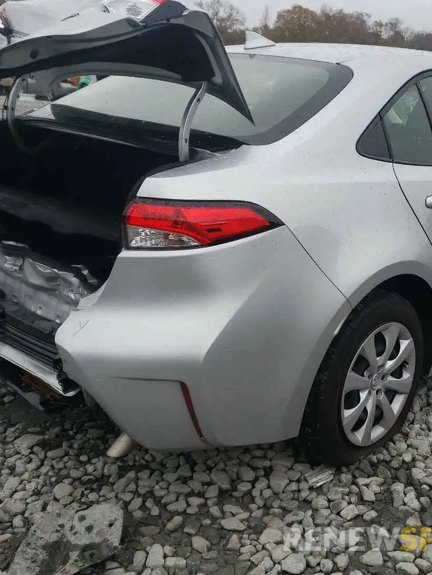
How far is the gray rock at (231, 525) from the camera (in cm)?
223.6
